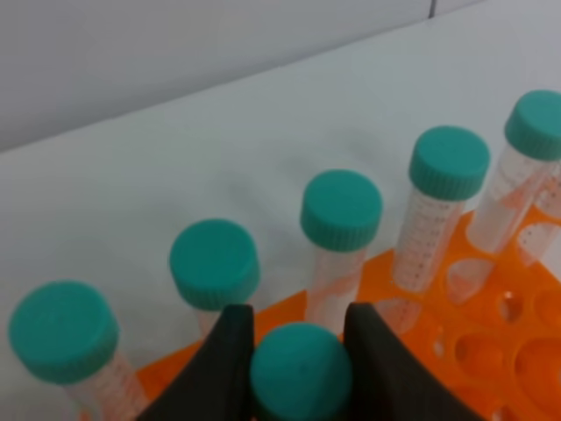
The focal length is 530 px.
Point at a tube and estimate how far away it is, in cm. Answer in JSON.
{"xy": [300, 373], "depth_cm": 9.9}
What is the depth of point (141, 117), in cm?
34.8
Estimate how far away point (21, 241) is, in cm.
29.0
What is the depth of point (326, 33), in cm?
38.2
